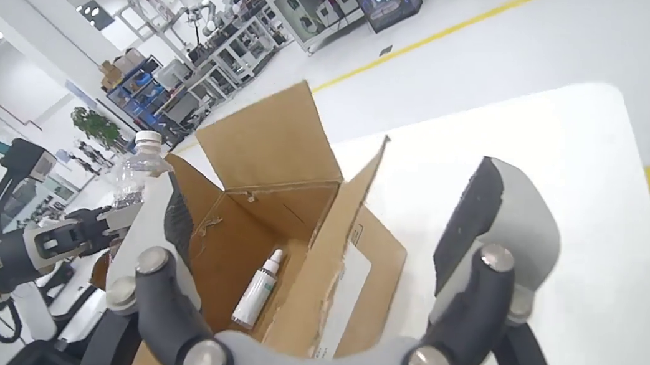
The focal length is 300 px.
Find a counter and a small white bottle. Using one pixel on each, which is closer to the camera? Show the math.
Counter: at (527, 144), depth ≈ 41.4 cm
Small white bottle: at (255, 288), depth ≈ 52.0 cm
Depths: 41.4 < 52.0
Closer to the camera: counter
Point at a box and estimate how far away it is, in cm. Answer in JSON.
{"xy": [273, 170], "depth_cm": 42.5}
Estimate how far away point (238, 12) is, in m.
5.429
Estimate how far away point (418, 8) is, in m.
2.750
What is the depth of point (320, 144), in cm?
33.6
